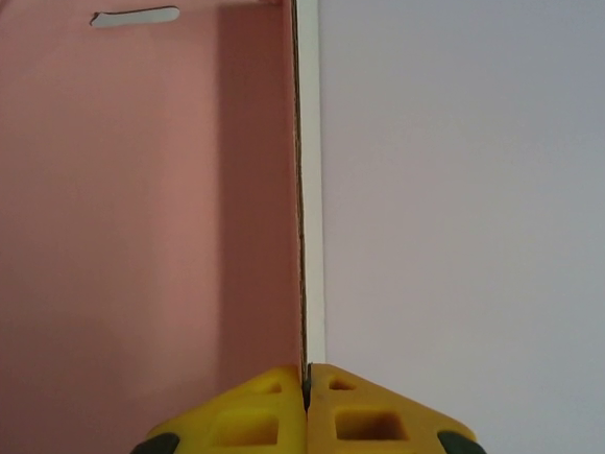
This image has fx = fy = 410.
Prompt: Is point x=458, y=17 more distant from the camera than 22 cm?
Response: Yep.

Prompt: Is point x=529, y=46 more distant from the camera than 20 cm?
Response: Yep.

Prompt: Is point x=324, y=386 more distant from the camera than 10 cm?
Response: Nope.

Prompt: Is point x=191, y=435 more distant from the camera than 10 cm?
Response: Nope.

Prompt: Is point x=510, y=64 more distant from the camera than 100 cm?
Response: Nope.

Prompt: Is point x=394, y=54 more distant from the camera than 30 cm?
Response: Yep.

